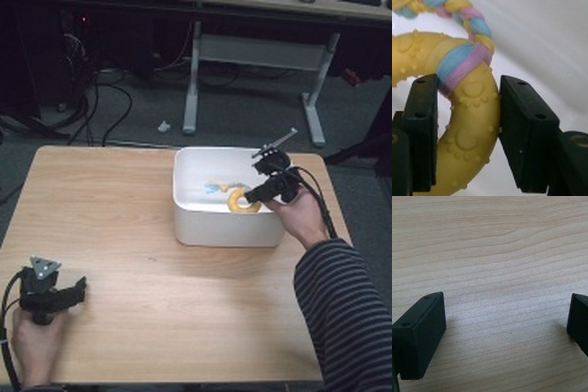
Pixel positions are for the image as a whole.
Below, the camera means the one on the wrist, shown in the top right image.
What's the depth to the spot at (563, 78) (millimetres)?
255
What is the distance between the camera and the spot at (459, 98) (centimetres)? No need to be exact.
10
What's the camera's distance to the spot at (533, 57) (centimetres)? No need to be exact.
25
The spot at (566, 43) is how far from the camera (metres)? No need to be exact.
0.24
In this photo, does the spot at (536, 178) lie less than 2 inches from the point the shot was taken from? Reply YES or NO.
NO.
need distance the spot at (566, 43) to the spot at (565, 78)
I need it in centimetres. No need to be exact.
3
